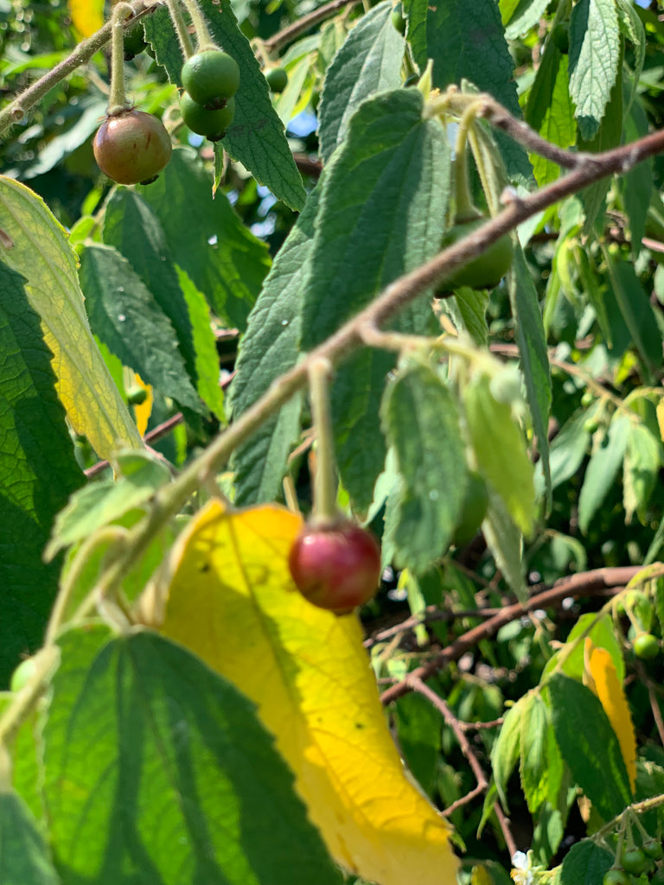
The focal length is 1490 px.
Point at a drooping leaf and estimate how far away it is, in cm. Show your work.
Pixel: (373, 256)
Edge pixels: (355, 504), (401, 89)
Span in the image = sqrt((401 - 355)**2 + (504 - 89)**2) = 418 px
Physical span ~ 7.1 cm
Depth = focal length * physical span / span in the image = 1490 * 7.1 / 418 = 25.3 cm
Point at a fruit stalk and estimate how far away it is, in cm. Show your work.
Pixel: (323, 443)
Edge pixels: (320, 360), (327, 523)
Span in the image = sqrt((327 - 320)**2 + (523 - 360)**2) = 163 px
Physical span ~ 2.3 cm
Depth = focal length * physical span / span in the image = 1490 * 2.3 / 163 = 21.0 cm
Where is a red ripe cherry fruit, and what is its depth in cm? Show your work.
Pixel: (335, 565)
Edge pixels: (293, 544), (377, 586)
Span in the image = sqrt((377 - 293)**2 + (586 - 544)**2) = 94 px
Physical span ~ 1.3 cm
Depth = focal length * physical span / span in the image = 1490 * 1.3 / 94 = 20.6 cm
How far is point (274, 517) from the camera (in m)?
0.227
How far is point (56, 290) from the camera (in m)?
0.323
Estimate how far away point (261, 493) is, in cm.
25.8
